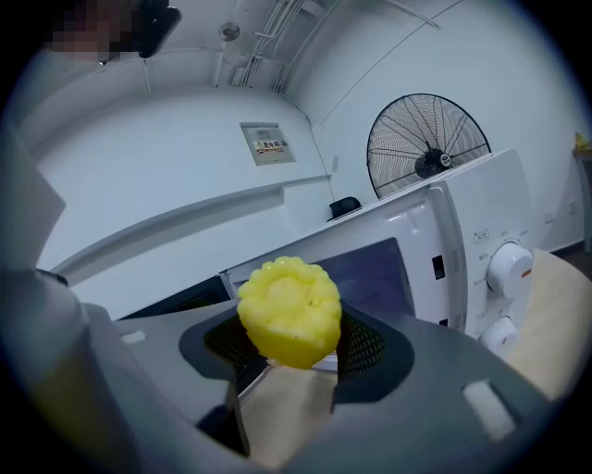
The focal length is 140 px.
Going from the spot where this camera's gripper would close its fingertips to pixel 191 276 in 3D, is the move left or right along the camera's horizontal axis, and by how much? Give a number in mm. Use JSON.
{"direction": "left", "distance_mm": 725}

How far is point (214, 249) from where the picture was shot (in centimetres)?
93.7

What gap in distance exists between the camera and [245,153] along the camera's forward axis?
1.059 m

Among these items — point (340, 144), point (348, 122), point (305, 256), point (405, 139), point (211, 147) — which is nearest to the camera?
point (305, 256)

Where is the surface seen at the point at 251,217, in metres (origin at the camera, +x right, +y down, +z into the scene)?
(-0.374, -0.136, 1.125)

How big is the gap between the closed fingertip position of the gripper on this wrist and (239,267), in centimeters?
15.2

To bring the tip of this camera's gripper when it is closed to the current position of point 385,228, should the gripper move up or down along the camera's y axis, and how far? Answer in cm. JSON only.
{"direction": "up", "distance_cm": 5.8}

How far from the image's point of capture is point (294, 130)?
140.1 centimetres

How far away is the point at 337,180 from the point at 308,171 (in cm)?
39.5

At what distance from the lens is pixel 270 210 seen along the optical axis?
1.224 m

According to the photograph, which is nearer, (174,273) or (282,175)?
(174,273)

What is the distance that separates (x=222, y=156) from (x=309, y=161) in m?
0.857

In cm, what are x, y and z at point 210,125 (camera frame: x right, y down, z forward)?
(-76.3, -96.2, 94.3)

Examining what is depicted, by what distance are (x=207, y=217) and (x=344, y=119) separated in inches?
63.11

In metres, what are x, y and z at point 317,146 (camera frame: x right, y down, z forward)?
(0.259, -1.038, 1.508)

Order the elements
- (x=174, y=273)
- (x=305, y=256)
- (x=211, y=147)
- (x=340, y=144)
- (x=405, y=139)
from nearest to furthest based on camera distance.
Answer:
(x=305, y=256)
(x=405, y=139)
(x=174, y=273)
(x=211, y=147)
(x=340, y=144)

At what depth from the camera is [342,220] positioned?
13.1 centimetres

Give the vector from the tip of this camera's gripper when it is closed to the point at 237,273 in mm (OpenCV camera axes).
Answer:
(-101, 20, 132)

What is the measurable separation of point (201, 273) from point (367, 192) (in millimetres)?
1645

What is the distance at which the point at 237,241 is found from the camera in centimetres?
103.2

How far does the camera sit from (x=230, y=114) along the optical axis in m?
1.058

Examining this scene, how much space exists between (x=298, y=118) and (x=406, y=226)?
2.009m

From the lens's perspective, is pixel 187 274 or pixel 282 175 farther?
pixel 282 175

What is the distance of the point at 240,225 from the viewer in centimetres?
106.7

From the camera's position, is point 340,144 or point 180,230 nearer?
point 180,230

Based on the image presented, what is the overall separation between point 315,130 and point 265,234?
1.397 metres

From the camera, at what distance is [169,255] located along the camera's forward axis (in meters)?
0.772
